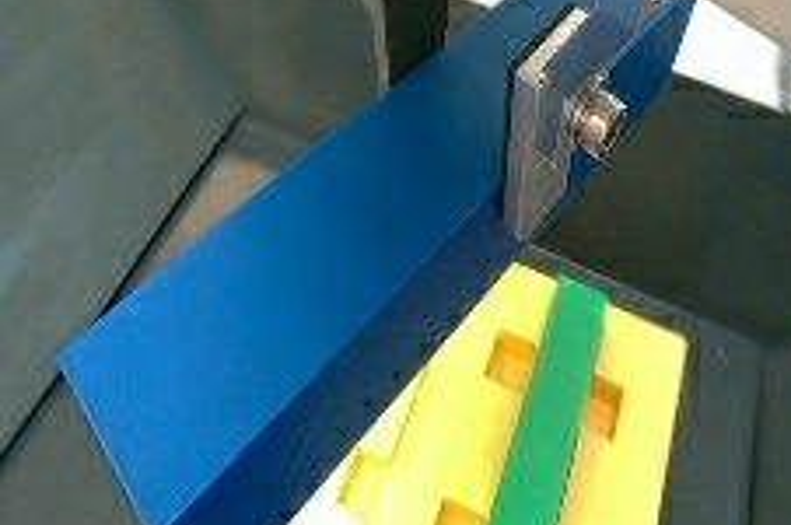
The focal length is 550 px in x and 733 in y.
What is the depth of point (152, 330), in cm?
12.0
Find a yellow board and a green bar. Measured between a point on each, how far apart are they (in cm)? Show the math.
Yellow board: at (649, 512), depth ≈ 34.5 cm
Green bar: at (544, 477), depth ≈ 33.1 cm
Offset in the image plane ≈ 7.3 cm
Depth offset = 34.5 − 33.1 = 1.4 cm
Distance = √(offset in the image plane² + depth offset²) = √(7.3² + 1.4²) = 7.4 cm
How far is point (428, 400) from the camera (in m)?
0.388
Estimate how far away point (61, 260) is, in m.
0.458
